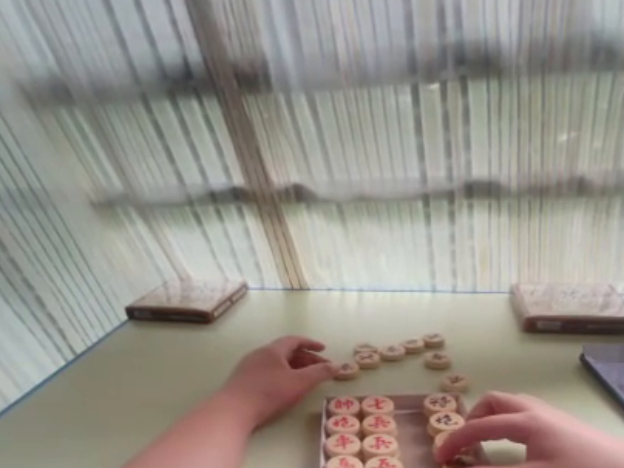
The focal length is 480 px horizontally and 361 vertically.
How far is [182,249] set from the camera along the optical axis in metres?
0.69

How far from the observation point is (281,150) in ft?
1.98

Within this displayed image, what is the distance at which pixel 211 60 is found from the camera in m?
0.56

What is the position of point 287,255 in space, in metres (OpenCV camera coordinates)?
(-0.033, 0.042, 0.668)

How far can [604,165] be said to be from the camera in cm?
53.3

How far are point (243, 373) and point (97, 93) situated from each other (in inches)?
16.70

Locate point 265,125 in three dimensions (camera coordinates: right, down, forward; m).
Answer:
(-0.048, -0.139, 0.591)

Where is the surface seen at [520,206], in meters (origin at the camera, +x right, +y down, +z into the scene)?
(0.232, -0.036, 0.568)

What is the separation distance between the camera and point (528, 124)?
20.59 inches

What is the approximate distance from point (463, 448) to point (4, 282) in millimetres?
616

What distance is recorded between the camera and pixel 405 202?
582 millimetres

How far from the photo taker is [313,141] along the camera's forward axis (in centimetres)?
55.9

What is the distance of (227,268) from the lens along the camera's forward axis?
2.288 feet

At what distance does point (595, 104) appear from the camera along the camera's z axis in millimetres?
512
